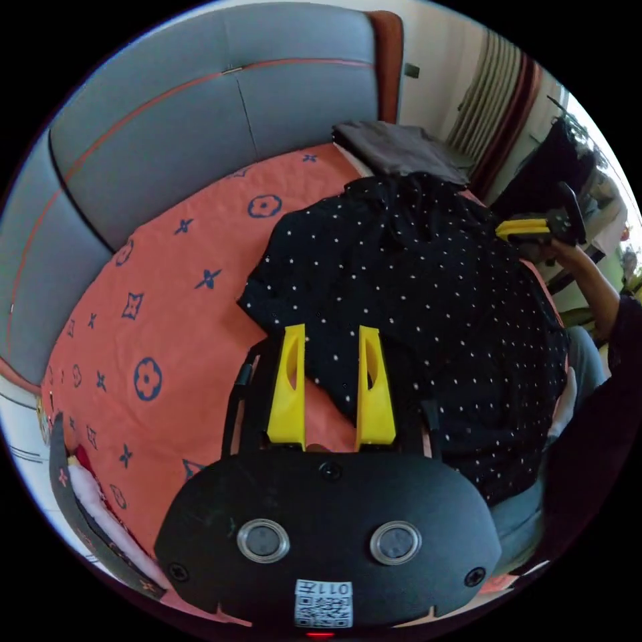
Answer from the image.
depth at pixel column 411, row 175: 0.33 m
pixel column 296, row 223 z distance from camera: 0.29 m
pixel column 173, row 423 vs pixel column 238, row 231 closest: Pixel column 173, row 423
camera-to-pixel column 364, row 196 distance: 0.33 m
